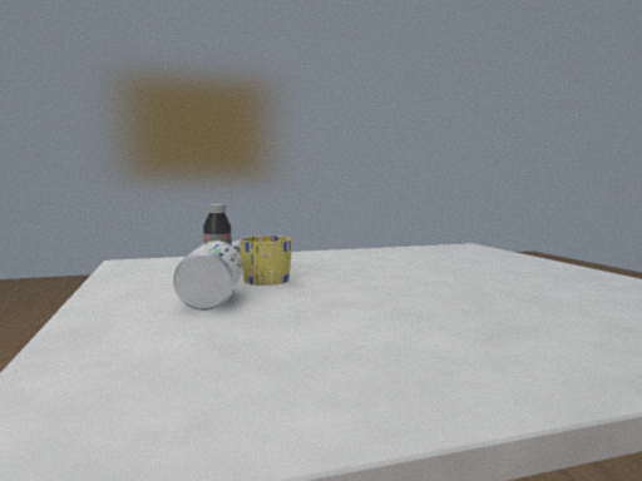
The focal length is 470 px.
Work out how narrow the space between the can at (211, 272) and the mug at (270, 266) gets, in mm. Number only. 33
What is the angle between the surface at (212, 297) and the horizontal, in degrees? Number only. 89
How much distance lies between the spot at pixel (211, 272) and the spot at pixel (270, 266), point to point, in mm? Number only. 152
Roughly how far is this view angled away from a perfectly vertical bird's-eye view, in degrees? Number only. 83
